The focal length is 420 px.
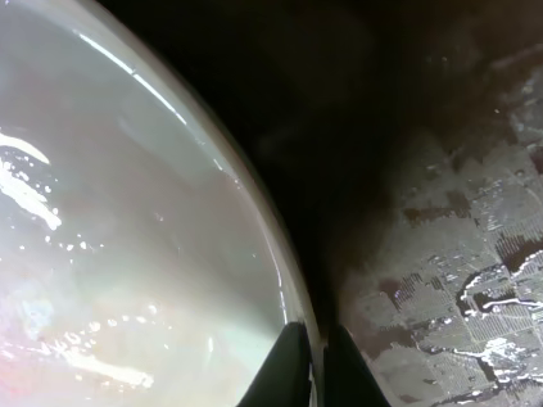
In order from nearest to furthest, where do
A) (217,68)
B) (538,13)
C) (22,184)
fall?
(538,13)
(217,68)
(22,184)

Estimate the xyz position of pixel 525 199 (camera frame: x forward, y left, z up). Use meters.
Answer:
(0.075, -0.049, 0.001)

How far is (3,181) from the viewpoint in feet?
0.359

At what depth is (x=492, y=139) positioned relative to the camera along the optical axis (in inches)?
2.86

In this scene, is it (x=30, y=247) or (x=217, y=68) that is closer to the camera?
(x=217, y=68)

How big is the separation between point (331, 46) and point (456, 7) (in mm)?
22

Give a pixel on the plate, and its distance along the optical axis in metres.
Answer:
(60,218), 0.109 metres

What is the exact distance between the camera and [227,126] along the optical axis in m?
0.087

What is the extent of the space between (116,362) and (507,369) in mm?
105

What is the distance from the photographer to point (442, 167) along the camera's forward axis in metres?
0.078

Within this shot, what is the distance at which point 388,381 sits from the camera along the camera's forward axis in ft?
0.341

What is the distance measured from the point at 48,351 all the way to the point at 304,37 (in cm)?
11.8

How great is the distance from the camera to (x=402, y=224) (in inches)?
3.35

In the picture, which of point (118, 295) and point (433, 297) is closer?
point (433, 297)

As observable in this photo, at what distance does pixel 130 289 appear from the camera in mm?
111

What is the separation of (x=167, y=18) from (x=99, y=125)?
0.092ft

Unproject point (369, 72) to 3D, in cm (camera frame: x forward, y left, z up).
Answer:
(7.4, -1.8, 2.4)

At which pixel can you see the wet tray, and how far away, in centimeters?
(524, 218), 7.7 centimeters

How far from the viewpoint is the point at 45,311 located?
4.91 inches
